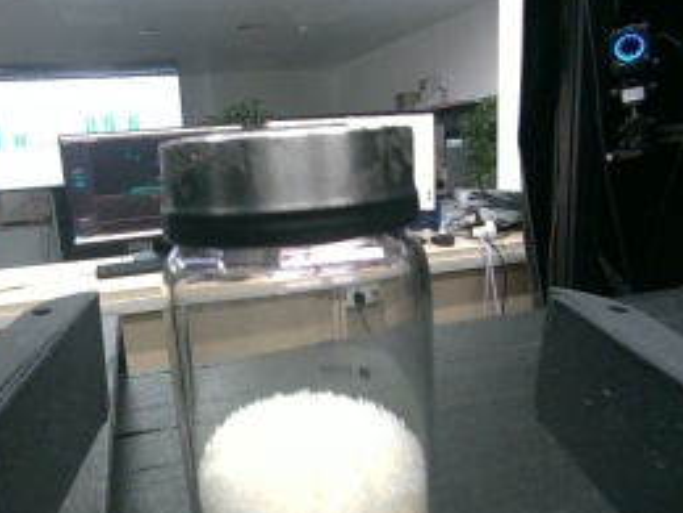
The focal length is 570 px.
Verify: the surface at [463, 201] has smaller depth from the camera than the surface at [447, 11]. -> yes
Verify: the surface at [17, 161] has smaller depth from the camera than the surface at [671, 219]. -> no
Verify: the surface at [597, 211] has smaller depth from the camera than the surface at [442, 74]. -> yes
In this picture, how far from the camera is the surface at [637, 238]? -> approximately 4.2 feet
